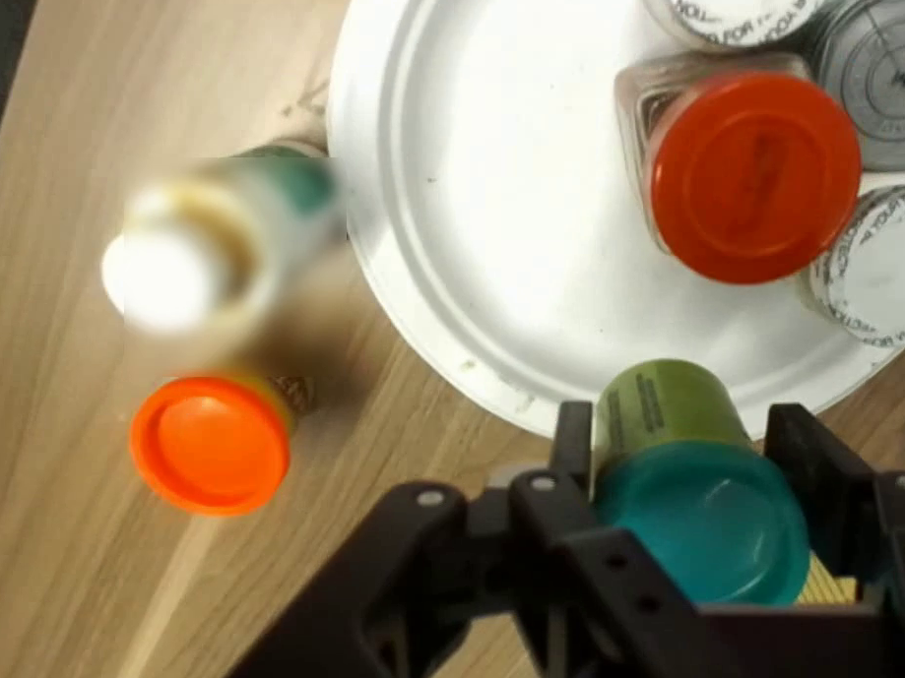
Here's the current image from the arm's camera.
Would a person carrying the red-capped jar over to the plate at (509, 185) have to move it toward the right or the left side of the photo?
Left.
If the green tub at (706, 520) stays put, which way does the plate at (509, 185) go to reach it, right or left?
Right.
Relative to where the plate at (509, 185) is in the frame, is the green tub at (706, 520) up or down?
Down.
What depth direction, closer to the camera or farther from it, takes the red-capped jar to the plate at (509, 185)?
Farther.
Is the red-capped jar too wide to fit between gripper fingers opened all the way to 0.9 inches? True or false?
True.
